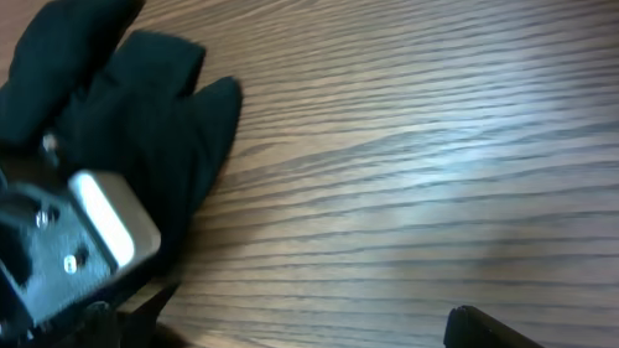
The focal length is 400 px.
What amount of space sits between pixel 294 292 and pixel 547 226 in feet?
0.44

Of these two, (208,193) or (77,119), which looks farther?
(77,119)

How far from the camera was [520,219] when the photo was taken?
0.632 ft

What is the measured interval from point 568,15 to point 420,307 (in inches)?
6.02

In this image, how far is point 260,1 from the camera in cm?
25.0

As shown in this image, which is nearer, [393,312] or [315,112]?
[393,312]

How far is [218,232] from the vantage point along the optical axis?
0.26 metres

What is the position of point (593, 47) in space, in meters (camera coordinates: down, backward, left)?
(-0.055, -0.184, -0.124)

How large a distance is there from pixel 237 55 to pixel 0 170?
146mm

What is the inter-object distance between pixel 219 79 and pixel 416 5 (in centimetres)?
12.5

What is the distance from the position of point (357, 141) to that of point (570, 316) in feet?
0.41

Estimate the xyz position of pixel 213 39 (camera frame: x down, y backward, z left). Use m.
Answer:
(-0.089, -0.263, 0.064)

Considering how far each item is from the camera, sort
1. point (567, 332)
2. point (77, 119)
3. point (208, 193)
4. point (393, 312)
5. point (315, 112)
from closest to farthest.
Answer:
point (567, 332), point (393, 312), point (315, 112), point (208, 193), point (77, 119)

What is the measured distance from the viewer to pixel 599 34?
0.602 feet

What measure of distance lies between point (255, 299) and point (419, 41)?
174 mm

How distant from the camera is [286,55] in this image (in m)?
0.24

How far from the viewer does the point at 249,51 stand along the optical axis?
252mm

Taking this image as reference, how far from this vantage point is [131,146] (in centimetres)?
26.4

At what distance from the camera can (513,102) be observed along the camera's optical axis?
0.20 meters

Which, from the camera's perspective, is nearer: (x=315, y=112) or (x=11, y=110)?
(x=315, y=112)

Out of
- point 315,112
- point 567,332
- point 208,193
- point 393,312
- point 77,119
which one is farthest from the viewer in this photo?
point 77,119

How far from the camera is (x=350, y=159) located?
0.736 ft

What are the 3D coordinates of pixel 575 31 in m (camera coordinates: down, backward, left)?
(-0.063, -0.187, -0.118)
